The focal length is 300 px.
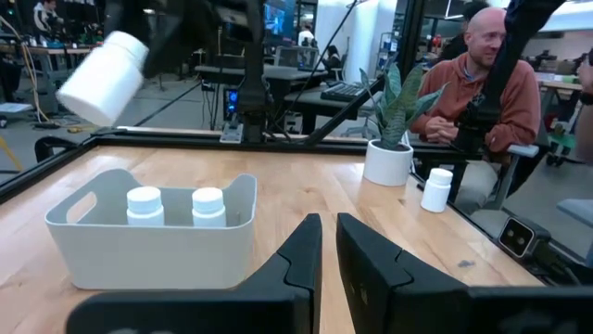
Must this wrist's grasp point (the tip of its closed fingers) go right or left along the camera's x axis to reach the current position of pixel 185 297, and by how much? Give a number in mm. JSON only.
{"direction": "left", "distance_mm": 24}

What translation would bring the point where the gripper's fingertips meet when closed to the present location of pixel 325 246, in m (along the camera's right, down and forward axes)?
(0.026, 0.085, 0.301)

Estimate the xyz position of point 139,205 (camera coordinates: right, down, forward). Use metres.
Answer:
(-0.182, 0.040, 0.340)

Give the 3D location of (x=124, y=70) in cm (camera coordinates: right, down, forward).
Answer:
(-14.2, -8.0, 24.2)

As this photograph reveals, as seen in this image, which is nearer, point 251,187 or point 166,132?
point 251,187

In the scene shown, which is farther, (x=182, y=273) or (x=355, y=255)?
(x=182, y=273)

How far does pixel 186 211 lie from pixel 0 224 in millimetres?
239

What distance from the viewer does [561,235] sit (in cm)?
184.2

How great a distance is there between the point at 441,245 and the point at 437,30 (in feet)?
12.506

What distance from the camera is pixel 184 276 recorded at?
30.3 centimetres

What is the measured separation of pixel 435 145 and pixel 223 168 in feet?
1.992

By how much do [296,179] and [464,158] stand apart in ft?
1.660

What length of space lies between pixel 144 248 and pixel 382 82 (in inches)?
23.65

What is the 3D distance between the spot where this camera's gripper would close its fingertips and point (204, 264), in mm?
230

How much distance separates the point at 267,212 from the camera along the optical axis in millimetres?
482

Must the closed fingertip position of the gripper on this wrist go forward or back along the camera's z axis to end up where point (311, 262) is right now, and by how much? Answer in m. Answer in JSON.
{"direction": "back", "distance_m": 0.040}

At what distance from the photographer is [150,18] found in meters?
0.286

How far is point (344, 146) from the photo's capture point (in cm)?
81.4

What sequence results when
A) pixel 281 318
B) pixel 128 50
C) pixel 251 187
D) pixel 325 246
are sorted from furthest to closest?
pixel 325 246 > pixel 251 187 > pixel 128 50 > pixel 281 318

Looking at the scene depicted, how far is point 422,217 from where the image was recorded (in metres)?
0.509

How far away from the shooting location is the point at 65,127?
3.279m

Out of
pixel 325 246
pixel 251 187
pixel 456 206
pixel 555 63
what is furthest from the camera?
pixel 555 63

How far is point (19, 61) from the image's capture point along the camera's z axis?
330.6 centimetres

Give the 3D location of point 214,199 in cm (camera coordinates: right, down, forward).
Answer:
(-9.1, 3.1, 32.2)

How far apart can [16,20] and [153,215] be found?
4202mm

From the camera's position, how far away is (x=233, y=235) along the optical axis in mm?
294

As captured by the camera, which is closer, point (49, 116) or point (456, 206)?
point (456, 206)
